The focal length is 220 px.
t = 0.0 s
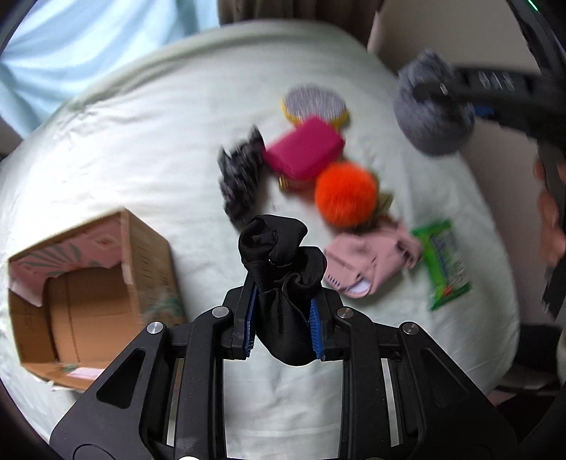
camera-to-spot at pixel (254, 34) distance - 39.0 cm.
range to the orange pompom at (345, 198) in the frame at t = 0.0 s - 21.6 cm.
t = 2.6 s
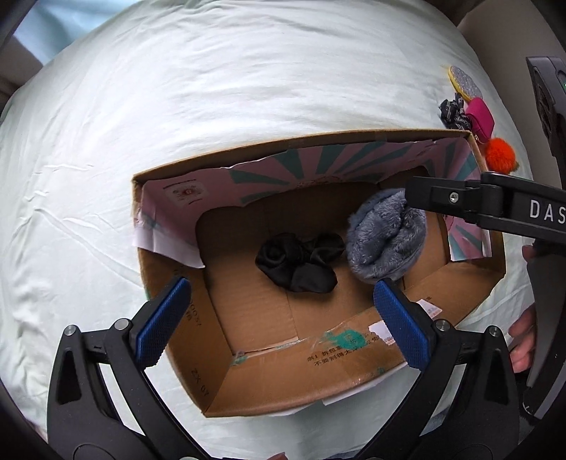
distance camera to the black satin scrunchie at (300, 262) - 19.0 cm.
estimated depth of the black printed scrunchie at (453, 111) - 23.9 cm.
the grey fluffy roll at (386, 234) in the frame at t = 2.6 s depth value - 16.1 cm.
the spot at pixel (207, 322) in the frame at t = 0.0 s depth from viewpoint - 7.1 cm.
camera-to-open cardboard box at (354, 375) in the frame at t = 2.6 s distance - 11.6 cm.
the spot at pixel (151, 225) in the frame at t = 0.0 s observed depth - 24.5 cm.
